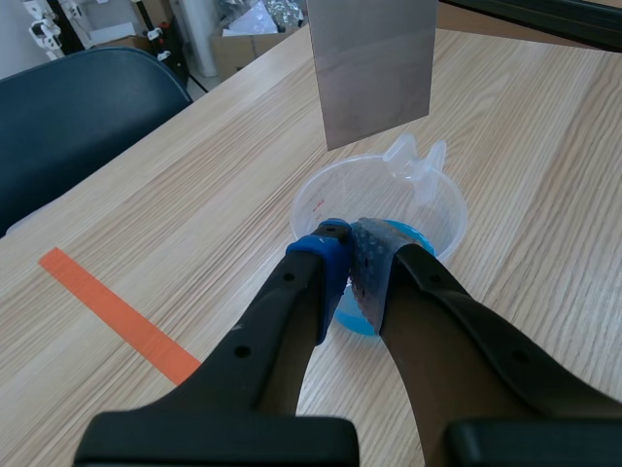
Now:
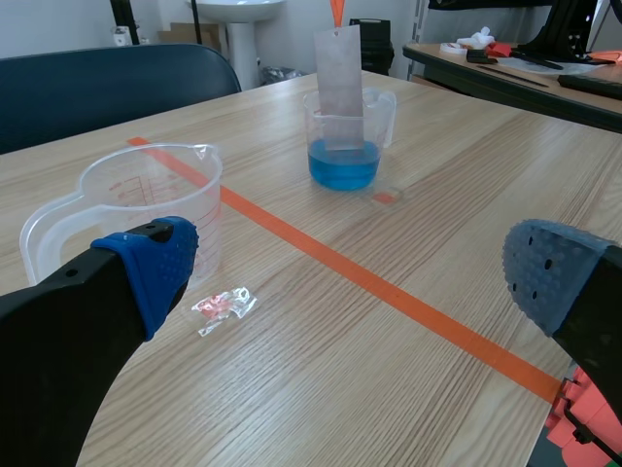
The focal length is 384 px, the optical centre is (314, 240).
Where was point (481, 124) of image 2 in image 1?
[552, 98]
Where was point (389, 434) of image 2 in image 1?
out of view
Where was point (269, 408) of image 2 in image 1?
out of view
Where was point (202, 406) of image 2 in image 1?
out of view
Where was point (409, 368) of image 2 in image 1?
out of view
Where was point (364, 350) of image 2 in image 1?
out of view
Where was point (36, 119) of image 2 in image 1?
out of view
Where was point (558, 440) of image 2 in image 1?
out of view
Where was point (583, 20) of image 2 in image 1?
out of view
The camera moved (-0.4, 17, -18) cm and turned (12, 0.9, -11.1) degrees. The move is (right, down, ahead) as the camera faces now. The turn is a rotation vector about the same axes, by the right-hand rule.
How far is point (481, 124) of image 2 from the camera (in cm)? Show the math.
Match in image 1: (552, 98)
Lens distortion: small
With the camera's turn undone = (552, 98) rotated by (-12, -0.9, 11.1) degrees = (549, 229)
Disparity in y = 229 - 124 = 105 px
Pixels from centre = 229 - 240 = -11 px
Depth = (focal length * move down - pixels from centre * move ahead) / disparity = (384 * 17 - (-11) * (-18)) / 105 = (6528 - 198) / 105 = 6330 / 105 = 60.3 cm
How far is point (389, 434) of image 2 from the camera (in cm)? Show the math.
Match in image 1: out of view, so can't triangulate
Estimated depth ~ 20.6 cm
